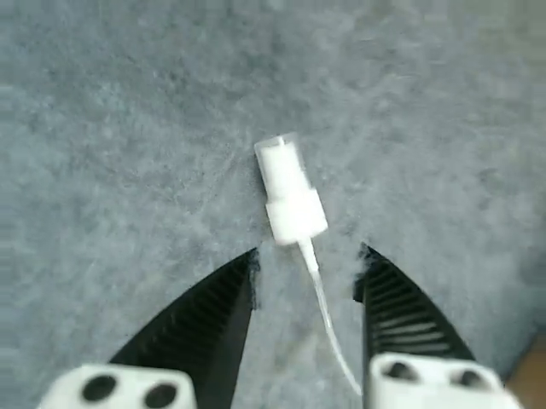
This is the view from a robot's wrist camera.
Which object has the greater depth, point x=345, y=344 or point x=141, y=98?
Point x=345, y=344.
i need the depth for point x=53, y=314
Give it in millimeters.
Approx. 174 mm.
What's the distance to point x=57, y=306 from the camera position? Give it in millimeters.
Approx. 173 mm.
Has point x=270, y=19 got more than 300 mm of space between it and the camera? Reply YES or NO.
NO.
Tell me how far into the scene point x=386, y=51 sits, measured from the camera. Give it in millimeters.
Approx. 158 mm.
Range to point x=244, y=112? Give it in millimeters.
Approx. 160 mm.
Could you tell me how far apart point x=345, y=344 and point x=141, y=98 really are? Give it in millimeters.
Approx. 142 mm.
